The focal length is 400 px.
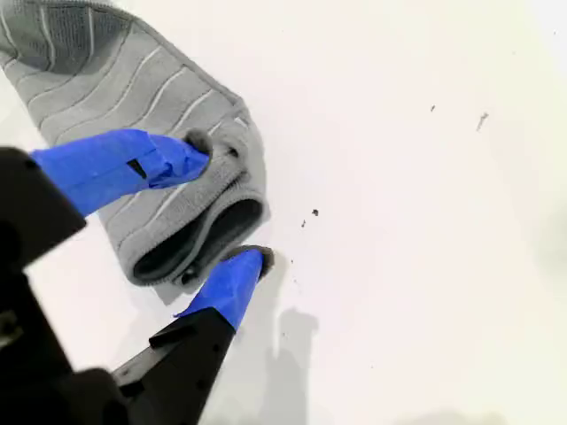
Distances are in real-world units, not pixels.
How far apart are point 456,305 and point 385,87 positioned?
115 mm

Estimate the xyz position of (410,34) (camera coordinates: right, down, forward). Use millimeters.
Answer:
(65, -94, 212)

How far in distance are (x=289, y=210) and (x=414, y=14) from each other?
12.3 cm

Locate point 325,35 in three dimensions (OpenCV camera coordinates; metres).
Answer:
(0.022, -0.100, 0.229)

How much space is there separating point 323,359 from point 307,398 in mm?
19

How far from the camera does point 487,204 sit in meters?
0.183

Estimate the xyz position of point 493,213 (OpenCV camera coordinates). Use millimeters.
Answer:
(93, 1, 182)

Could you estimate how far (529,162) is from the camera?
18.2cm

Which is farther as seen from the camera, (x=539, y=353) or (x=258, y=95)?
(x=258, y=95)

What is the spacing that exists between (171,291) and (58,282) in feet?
0.276

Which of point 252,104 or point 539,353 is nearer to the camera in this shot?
point 539,353

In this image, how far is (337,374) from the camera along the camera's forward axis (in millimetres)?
187

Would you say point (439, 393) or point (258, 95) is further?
point (258, 95)

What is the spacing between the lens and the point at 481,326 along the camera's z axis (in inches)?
6.83

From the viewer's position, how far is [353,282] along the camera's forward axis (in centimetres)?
19.5

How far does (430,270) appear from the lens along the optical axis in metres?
0.185

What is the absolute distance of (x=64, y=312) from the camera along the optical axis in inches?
9.72

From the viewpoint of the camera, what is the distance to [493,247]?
0.586 ft

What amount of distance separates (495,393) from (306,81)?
179mm

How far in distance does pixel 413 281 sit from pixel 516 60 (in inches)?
4.58

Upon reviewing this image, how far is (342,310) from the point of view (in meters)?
0.193
